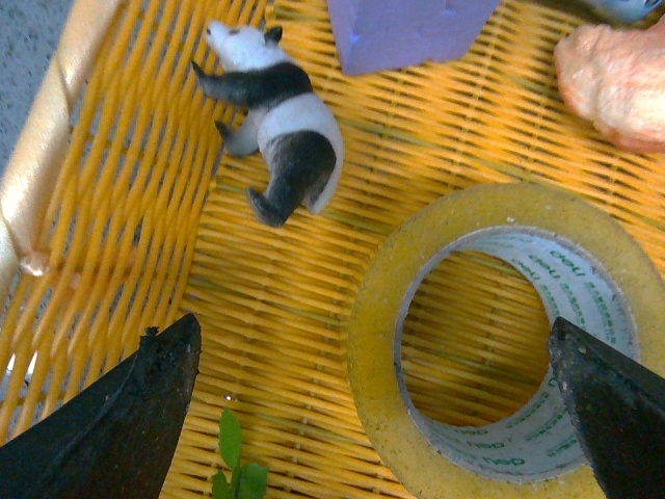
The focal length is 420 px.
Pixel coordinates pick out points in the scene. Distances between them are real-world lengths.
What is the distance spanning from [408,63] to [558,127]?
3.02 inches

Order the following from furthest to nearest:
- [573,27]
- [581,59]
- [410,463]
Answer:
1. [573,27]
2. [581,59]
3. [410,463]

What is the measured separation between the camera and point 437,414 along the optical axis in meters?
0.18

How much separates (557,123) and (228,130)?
0.496 feet

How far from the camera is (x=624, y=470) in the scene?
3.10 inches

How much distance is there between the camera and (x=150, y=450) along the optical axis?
0.08 meters

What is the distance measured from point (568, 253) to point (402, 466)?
8.9 cm

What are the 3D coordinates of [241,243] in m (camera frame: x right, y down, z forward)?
(-0.039, -0.005, 0.180)

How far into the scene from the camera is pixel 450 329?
181mm

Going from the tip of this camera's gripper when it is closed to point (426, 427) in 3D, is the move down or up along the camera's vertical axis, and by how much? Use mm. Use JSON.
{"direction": "down", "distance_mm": 35}

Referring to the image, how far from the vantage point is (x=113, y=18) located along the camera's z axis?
0.426 feet

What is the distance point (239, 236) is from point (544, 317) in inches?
5.47

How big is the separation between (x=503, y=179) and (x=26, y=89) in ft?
0.74

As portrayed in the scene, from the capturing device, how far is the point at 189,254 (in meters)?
0.17

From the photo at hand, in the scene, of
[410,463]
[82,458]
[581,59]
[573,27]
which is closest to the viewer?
[82,458]

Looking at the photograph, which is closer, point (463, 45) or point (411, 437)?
point (411, 437)

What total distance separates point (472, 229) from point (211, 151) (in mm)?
112

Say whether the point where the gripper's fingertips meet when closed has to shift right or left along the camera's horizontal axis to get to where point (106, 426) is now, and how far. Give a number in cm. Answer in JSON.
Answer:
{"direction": "left", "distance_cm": 4.6}

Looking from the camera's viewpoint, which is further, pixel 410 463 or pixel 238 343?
pixel 238 343

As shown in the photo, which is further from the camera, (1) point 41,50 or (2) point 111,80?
(1) point 41,50

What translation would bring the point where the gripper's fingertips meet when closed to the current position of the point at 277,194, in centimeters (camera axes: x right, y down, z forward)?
(-2.8, -3.9, 3.7)

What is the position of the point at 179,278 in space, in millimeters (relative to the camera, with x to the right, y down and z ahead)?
(-64, 9, 172)

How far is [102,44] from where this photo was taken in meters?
0.13

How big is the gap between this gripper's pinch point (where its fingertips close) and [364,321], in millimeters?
28

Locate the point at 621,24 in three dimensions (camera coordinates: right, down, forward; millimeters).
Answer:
(127, -102, 181)

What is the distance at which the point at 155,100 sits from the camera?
0.15 m

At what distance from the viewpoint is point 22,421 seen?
12.4cm
